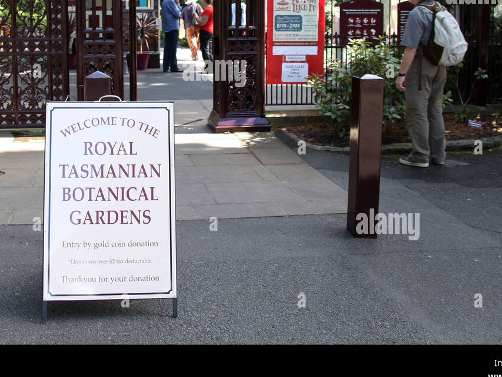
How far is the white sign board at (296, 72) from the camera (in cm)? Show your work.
Opposite edges: (281, 72), (308, 72)
Physical span ≈ 36.9 cm
Apparent span = 308 - 281 = 27 px
Focal length ≈ 720 px
Depth = focal length * physical span / apparent span = 720 * 36.9 / 27 = 984.0 cm
